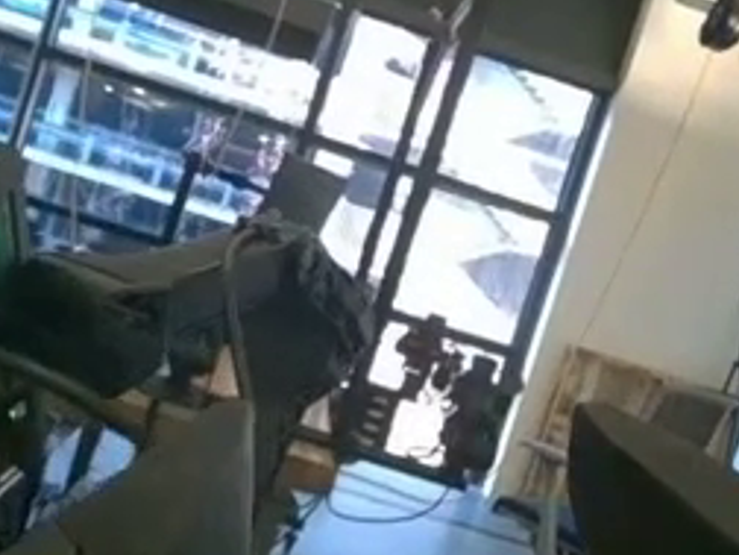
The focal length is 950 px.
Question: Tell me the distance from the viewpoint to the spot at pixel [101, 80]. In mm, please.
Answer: Measured from the camera, the spot at pixel [101, 80] is 4464 mm away.

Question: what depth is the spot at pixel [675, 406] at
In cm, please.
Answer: The spot at pixel [675, 406] lies at roughly 306.1 cm from the camera.

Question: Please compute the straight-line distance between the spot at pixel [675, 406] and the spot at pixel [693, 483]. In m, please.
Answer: Taking depth into account, the spot at pixel [675, 406] and the spot at pixel [693, 483] are 3.148 m apart.

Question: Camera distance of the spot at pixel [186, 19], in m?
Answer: The spot at pixel [186, 19] has a depth from the camera of 4.481 m.

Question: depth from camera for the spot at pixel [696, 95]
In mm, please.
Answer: The camera sees the spot at pixel [696, 95] at a depth of 4443 mm.

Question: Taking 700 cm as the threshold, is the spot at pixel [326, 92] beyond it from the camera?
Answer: No.

